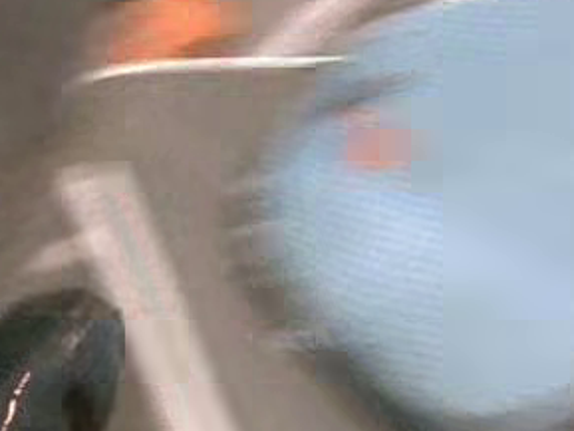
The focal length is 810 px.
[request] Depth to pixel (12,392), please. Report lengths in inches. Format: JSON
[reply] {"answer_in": 2.8}
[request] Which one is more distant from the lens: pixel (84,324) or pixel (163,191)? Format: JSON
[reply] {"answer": "pixel (163,191)"}
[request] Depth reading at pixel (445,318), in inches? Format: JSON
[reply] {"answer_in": 18.8}
